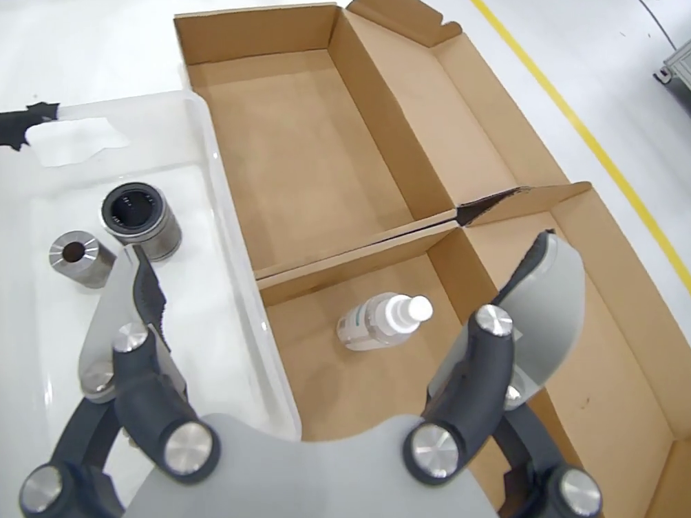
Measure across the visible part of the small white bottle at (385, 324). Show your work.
True span ≈ 3.8 cm
Endpoints: (376, 296), (393, 346)
Apparent span = √((393 - 376)² + (346 - 296)²) = 53 px
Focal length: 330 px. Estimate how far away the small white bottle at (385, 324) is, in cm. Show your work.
Distance = focal length · true span / apparent span = 330 · 3.8 / 53 = 23.7 cm
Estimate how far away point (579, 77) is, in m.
1.698
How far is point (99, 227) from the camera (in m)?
0.318
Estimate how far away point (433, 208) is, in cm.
35.8
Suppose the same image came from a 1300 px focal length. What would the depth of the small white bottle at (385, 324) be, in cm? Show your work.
Distance = focal length · true span / apparent span = 1300 · 3.8 / 53 = 93.2 cm
